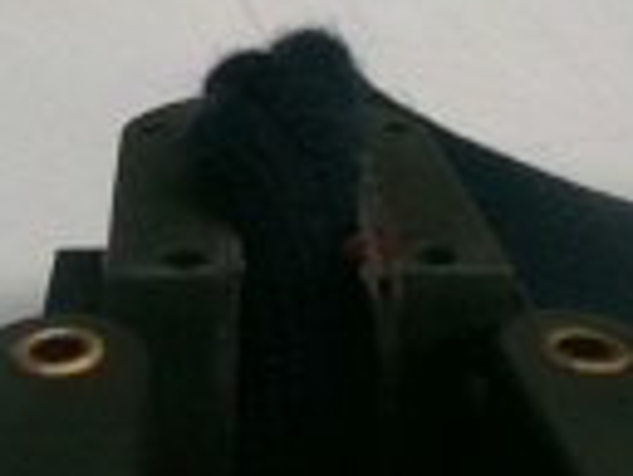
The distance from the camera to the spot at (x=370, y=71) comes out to 27 centimetres.
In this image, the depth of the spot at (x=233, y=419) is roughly 9 centimetres.
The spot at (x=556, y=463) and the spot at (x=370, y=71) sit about 21 centimetres from each other.
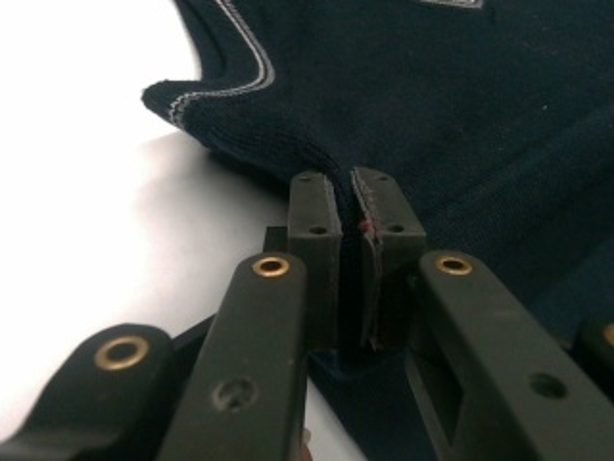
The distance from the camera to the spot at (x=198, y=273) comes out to 15 centimetres.
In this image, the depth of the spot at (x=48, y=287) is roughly 14 centimetres.
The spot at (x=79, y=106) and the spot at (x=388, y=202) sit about 16 centimetres from each other.
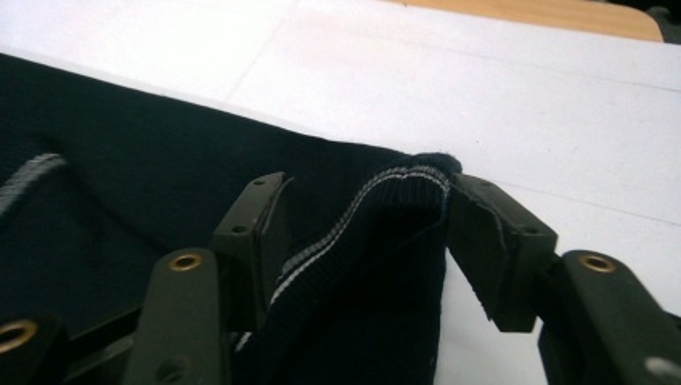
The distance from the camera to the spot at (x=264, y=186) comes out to 10 centimetres.
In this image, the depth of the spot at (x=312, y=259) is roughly 12 centimetres.
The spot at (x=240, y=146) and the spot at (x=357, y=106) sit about 7 centimetres from each other.
